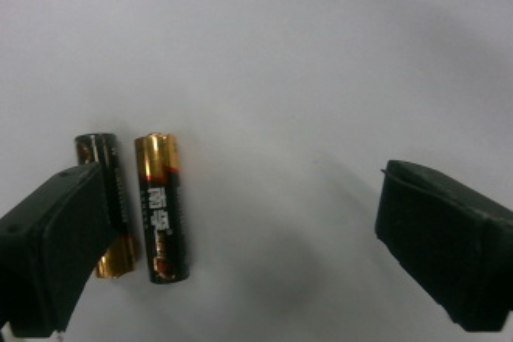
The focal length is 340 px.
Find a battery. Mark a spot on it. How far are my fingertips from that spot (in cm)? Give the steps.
Where the fingertips would meet: at (243, 206), depth ≈ 11.2 cm
Battery: at (156, 154), depth ≈ 11.3 cm
Forward = object depth − fingertip depth = 11.3 − 11.2 = 0.1 cm
Right of the fingertips ≈ -2.9 cm
Down from the fingertips ≈ -1.7 cm
Distance = √(forward² + right² + down²) = √(0.1² + (-2.9)² + (-1.7)²) = 3.4 cm
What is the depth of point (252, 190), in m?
0.121
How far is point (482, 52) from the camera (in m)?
0.109
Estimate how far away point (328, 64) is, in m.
0.116
